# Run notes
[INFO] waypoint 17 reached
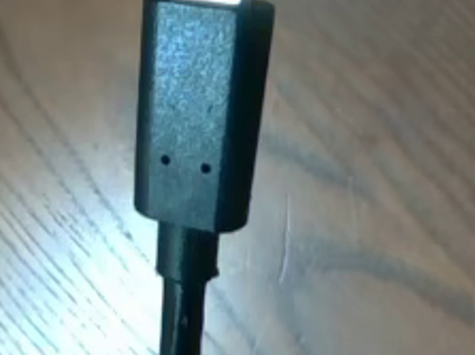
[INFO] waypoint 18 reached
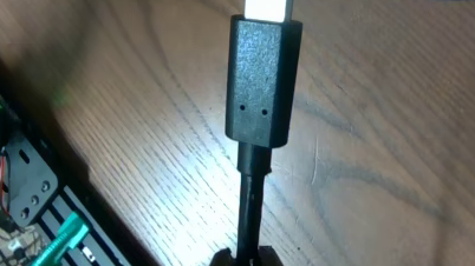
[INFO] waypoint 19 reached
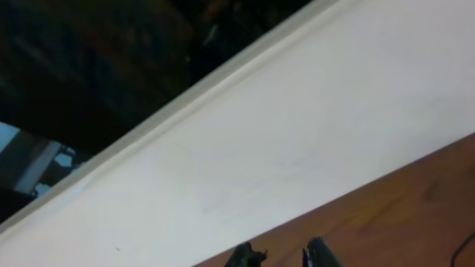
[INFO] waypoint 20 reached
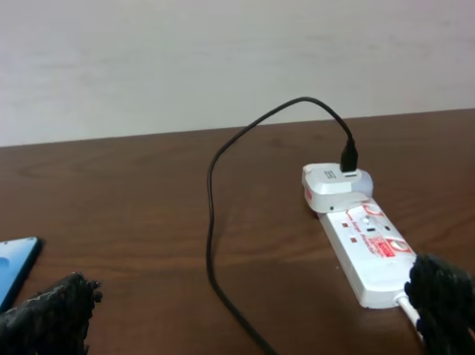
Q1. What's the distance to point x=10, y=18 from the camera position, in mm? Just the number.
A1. 499

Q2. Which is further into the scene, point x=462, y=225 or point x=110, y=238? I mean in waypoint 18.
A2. point x=110, y=238

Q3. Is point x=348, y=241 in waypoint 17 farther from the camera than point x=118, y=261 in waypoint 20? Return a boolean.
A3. False

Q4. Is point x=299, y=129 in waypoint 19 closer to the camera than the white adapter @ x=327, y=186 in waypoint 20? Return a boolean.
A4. False

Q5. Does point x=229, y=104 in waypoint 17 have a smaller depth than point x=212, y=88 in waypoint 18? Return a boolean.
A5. True

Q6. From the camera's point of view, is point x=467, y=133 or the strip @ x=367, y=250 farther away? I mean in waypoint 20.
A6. point x=467, y=133

